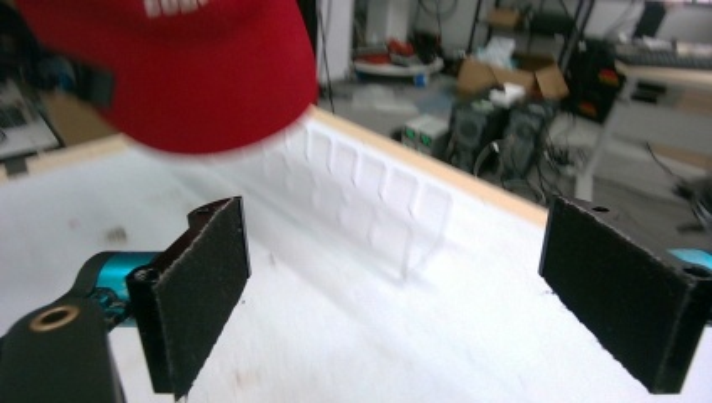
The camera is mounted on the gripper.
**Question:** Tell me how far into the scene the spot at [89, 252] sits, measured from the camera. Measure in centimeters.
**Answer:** 33.6cm

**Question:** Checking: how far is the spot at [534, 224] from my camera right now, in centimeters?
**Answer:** 41.3cm

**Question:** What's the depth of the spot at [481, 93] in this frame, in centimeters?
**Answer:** 168.6cm

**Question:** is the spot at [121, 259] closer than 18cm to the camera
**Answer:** yes

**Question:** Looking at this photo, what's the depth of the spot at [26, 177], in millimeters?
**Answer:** 428mm

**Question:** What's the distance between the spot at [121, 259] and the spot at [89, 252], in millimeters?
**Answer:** 332mm

